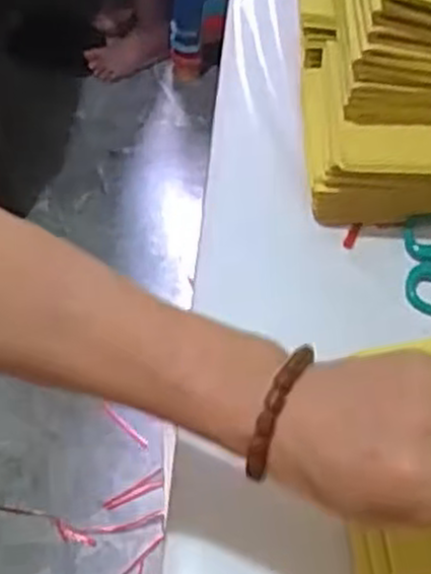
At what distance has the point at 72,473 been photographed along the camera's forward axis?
55.36 inches

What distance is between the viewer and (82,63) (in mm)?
2078

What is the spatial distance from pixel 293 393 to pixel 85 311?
9.2 centimetres

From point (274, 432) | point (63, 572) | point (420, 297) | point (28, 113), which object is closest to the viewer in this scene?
point (274, 432)

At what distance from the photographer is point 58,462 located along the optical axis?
142.5 centimetres

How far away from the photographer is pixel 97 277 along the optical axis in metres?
0.336

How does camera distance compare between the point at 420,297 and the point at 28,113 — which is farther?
the point at 28,113

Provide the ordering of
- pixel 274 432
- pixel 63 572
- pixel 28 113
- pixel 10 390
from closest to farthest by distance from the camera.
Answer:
pixel 274 432
pixel 63 572
pixel 10 390
pixel 28 113

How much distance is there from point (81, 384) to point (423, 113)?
315 mm

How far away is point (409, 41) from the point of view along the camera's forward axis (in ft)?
1.594

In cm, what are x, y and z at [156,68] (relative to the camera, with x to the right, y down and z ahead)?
(-14.8, -54.6, 199.8)

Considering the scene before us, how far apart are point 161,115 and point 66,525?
3.376ft

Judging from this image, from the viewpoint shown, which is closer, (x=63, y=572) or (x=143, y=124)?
(x=63, y=572)

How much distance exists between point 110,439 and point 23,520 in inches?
8.26

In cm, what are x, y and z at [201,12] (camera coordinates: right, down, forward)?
(-3.5, -66.7, 195.0)

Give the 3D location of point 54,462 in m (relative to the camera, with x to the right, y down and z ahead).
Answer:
(-0.293, 0.319, 1.422)

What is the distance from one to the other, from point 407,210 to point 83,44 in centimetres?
165.0

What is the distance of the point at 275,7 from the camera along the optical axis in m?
0.739

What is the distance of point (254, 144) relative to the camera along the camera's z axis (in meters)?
0.640

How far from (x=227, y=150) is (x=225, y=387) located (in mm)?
353

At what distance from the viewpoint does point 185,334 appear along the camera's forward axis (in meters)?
0.333

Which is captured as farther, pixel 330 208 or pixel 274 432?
pixel 330 208

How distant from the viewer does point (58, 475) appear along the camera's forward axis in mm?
1406
